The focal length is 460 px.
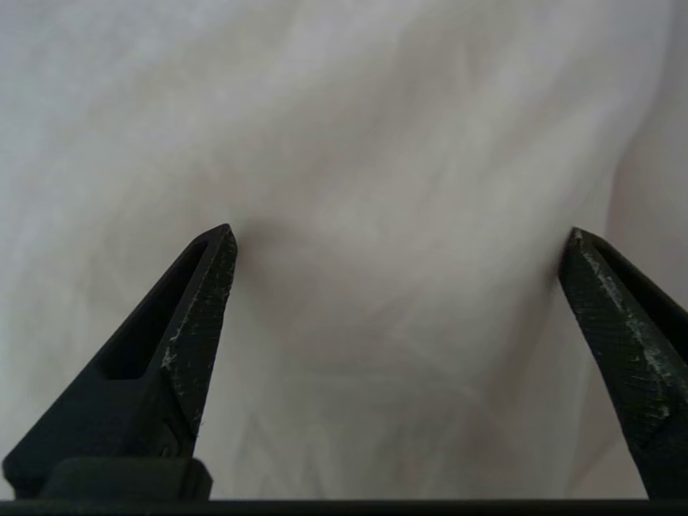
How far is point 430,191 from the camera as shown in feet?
0.40

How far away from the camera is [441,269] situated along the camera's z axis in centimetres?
12.5

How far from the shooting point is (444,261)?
12.5 cm

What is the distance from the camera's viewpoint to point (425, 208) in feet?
0.41

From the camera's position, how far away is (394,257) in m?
0.13

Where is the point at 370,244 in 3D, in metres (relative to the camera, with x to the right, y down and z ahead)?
(0.007, -0.004, 0.128)

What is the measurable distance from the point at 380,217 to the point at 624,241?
7.7 cm

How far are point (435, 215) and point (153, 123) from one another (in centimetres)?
10.0

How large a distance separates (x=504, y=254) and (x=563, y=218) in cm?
2.0

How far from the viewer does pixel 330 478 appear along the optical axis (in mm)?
144

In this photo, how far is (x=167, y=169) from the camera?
0.512ft

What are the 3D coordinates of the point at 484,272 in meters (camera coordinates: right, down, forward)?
(0.038, 0.004, 0.125)

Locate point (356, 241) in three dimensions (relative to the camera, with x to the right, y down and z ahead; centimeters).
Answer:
(0.4, -0.4, 12.9)

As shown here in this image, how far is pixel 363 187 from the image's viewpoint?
0.417ft

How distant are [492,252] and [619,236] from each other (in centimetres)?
4.7

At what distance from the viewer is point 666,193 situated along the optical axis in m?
0.14
